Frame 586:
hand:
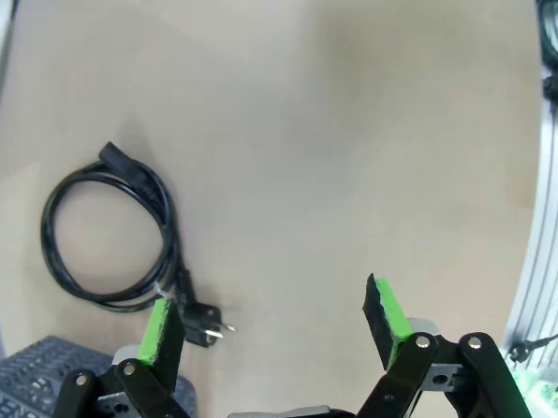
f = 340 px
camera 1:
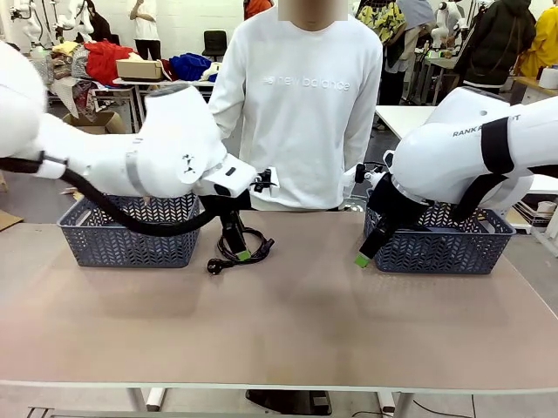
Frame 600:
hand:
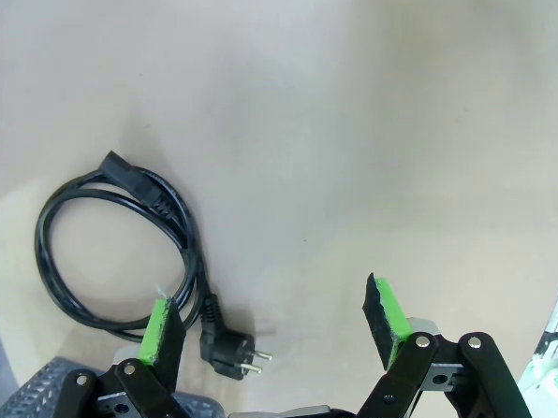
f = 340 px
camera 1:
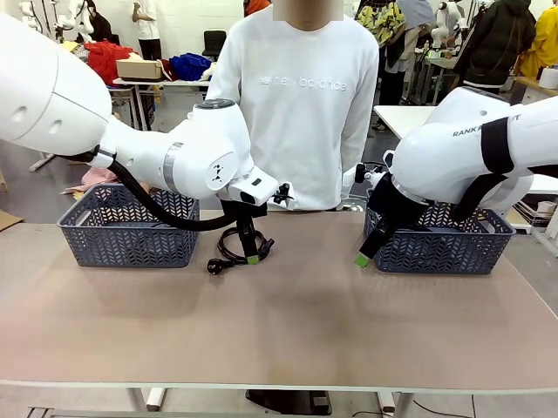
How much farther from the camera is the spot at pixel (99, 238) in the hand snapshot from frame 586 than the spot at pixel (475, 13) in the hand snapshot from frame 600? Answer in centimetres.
11
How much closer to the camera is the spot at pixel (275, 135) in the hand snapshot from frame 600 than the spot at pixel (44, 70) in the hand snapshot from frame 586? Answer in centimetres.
6
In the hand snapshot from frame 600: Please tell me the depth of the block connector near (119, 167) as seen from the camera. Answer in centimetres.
20
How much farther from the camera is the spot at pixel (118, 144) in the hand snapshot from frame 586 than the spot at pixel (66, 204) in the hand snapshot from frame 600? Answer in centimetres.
4
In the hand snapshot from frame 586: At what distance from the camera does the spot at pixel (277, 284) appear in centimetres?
29
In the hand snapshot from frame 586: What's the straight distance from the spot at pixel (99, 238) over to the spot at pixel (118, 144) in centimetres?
9
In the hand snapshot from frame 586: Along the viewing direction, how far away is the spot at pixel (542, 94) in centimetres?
25
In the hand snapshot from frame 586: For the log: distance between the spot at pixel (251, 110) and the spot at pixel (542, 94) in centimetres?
28
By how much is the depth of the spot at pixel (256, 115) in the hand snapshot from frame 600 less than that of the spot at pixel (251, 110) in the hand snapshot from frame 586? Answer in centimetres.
6
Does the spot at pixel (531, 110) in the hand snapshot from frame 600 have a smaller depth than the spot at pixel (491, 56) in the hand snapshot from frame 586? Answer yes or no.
Yes
